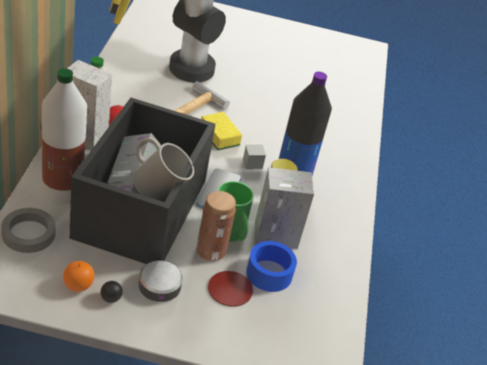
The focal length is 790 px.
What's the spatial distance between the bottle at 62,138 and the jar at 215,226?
0.35 meters
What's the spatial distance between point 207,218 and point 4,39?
0.85 meters
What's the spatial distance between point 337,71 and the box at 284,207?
0.79 meters
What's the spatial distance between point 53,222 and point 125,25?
0.86 meters
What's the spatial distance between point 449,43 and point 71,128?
2.99 meters
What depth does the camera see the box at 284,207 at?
1.64 meters
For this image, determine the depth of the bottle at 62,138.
1.59 meters
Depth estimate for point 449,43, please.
4.14 meters
